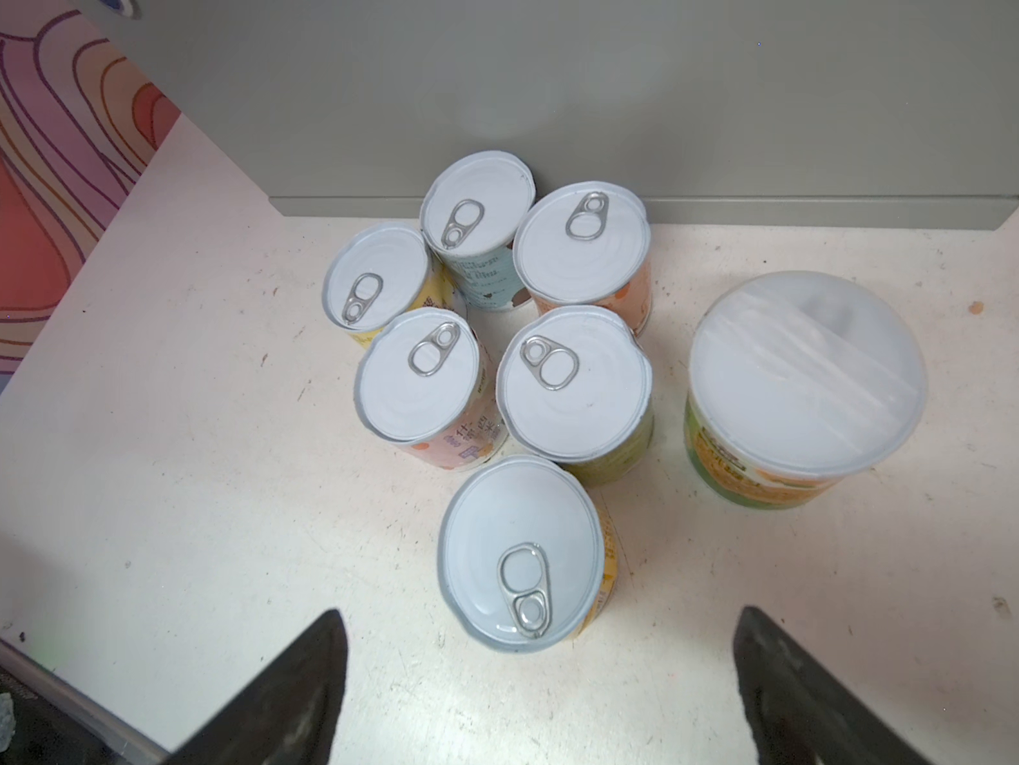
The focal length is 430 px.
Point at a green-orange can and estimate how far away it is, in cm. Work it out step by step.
Location: (804, 374)
Edges: (740, 285), (844, 477)
Size in pixels = sqrt((844 - 740)**2 + (477 - 285)**2) = 218 px
True size ~ 7.4 cm
Distance from the camera = focal length * true size / size in pixels = 430 * 7.4 / 218 = 14.6 cm
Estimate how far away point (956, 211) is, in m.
0.233
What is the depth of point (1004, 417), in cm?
20.5
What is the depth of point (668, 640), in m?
0.210
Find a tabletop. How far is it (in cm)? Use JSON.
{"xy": [140, 468], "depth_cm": 35.0}
